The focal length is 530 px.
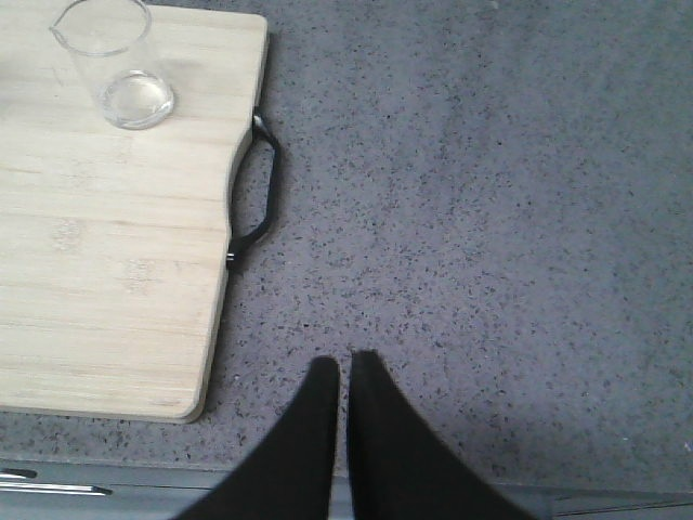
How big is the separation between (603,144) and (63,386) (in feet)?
1.160

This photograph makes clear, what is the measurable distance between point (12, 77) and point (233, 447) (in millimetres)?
266

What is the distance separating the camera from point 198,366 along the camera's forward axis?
25.5 centimetres

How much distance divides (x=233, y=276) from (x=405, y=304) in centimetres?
9.8

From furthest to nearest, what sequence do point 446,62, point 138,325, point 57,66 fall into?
point 446,62
point 57,66
point 138,325

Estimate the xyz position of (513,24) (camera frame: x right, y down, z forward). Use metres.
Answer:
(0.128, -0.175, 0.418)

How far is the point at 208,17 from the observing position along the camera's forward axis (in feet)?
1.215

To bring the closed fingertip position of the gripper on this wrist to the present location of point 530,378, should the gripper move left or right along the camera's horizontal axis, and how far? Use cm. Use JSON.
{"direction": "right", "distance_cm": 9.5}

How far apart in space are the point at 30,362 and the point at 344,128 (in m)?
0.224

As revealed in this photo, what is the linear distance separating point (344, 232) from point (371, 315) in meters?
0.055

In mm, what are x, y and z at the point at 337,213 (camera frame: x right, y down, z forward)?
(-8, -21, 323)

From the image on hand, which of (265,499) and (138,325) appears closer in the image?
(265,499)

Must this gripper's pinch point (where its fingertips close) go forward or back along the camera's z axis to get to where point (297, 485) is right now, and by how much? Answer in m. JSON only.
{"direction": "back", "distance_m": 0.050}

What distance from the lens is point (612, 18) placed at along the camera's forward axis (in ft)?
1.406

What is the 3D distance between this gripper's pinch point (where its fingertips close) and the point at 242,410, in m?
0.165

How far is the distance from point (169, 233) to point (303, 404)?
22.1cm

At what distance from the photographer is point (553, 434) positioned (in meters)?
0.271

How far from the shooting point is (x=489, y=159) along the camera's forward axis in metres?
0.352

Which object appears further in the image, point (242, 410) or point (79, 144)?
point (79, 144)

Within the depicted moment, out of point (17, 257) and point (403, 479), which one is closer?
point (403, 479)

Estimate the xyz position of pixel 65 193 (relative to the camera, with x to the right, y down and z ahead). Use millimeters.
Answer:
(-158, -31, 296)

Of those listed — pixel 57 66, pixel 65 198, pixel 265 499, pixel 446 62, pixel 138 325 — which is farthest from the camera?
pixel 446 62

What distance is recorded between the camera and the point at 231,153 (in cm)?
31.7

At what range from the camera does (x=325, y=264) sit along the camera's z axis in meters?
0.306

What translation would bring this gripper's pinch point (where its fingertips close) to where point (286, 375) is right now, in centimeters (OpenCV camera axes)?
(-3.4, 3.4, 15.8)

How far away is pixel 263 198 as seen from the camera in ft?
1.068

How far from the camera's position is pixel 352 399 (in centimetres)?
9.8
